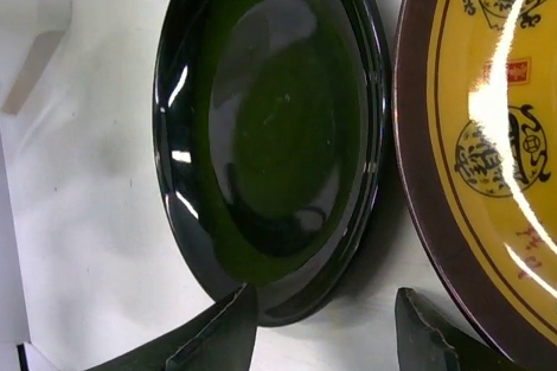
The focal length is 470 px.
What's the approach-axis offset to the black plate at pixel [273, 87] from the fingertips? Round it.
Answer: 0.08 metres
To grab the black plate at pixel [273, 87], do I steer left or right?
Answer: Left
